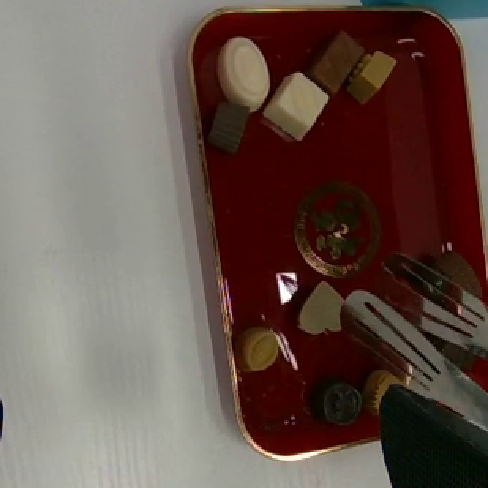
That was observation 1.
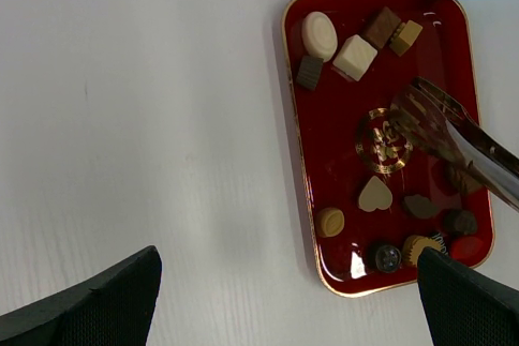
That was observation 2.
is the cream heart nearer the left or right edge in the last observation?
Right
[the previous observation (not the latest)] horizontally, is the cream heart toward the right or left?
Right
